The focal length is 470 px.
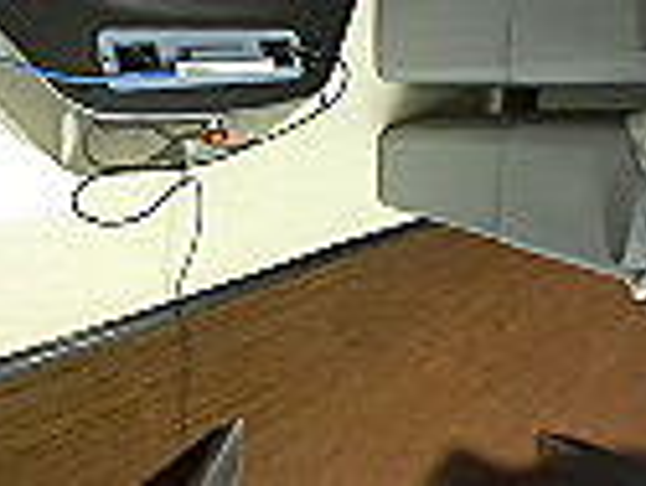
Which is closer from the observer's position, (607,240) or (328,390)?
(607,240)

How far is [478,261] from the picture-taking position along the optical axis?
5.049 feet

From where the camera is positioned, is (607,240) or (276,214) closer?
(607,240)

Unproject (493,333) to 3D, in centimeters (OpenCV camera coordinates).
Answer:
(61.4, 32.7, 171.7)

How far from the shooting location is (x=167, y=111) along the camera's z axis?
0.460m

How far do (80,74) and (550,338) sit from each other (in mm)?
2075

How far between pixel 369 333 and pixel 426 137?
0.553m

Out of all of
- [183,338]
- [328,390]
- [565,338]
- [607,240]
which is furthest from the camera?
[565,338]

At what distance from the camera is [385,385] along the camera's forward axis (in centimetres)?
139.2

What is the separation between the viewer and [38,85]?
417mm

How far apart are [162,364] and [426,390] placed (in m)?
0.924

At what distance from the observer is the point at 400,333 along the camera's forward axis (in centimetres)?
137.8

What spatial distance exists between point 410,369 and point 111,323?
3.034 feet

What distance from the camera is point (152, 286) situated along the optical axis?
0.886 m

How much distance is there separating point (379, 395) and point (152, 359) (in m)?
0.728

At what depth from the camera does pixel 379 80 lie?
1.118 meters

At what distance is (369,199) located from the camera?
3.912ft

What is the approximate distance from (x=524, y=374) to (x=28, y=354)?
1.811 m

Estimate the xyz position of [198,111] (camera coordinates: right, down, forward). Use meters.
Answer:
(-0.128, -0.136, 0.478)

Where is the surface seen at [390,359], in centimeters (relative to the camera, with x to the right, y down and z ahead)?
(19.6, 34.1, 138.1)

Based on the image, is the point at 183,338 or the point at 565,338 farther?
the point at 565,338

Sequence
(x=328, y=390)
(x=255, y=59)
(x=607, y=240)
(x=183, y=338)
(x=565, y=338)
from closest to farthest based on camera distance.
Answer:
(x=255, y=59) < (x=607, y=240) < (x=183, y=338) < (x=328, y=390) < (x=565, y=338)

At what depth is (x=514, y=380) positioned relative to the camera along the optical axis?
6.258ft
